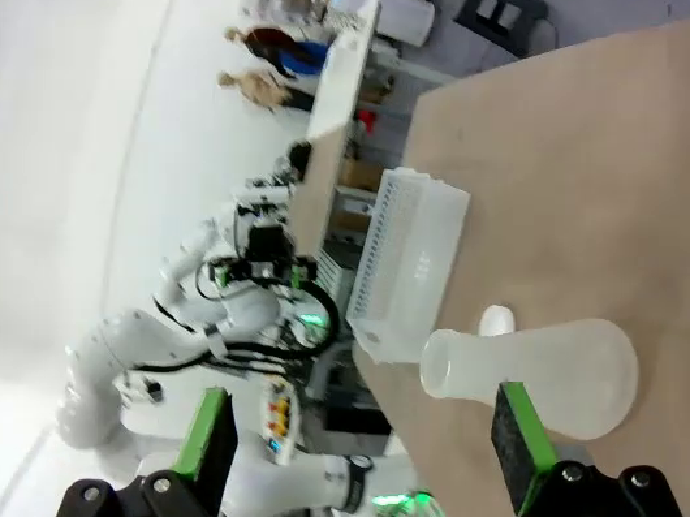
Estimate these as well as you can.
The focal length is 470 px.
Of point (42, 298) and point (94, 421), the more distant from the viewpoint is point (42, 298).
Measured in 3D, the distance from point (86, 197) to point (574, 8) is 4.44 m.
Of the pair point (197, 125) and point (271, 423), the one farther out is point (197, 125).
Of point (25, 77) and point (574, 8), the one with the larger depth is point (25, 77).
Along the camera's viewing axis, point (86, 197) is 4.25 m out.
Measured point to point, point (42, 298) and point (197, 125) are 2.49 m apart.
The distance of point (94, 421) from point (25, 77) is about 4.67 m.
